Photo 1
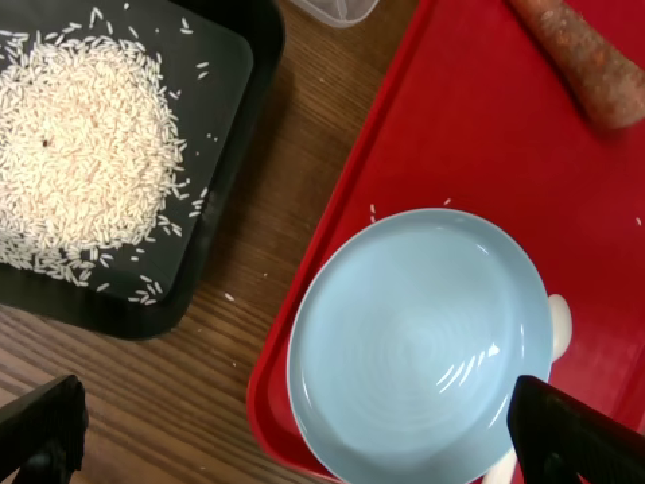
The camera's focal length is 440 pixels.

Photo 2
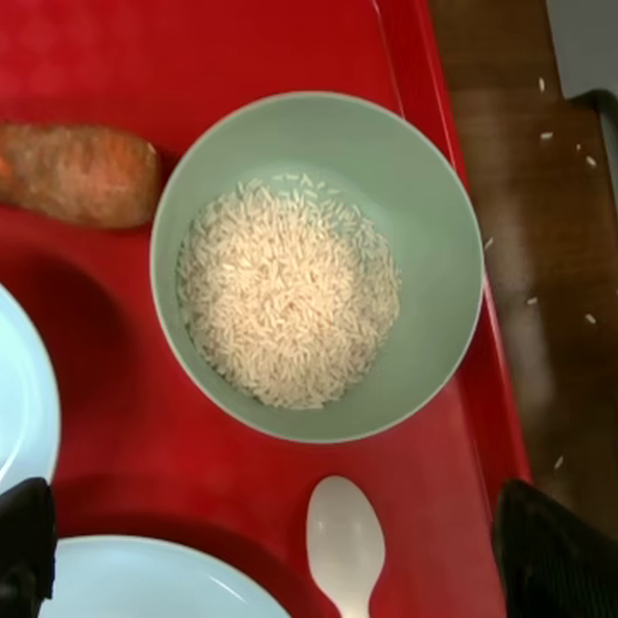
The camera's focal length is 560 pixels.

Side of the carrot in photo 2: left.
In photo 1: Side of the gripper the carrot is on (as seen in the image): right
